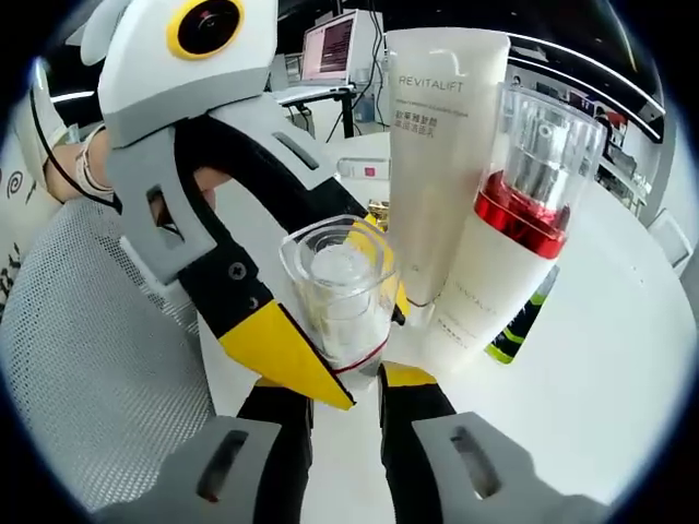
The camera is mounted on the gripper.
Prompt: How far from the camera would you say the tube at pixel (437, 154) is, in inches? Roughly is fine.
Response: 3 inches.

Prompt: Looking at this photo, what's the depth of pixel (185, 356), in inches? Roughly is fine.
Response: 6 inches.

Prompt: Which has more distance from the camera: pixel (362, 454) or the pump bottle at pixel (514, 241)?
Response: Pixel (362, 454).

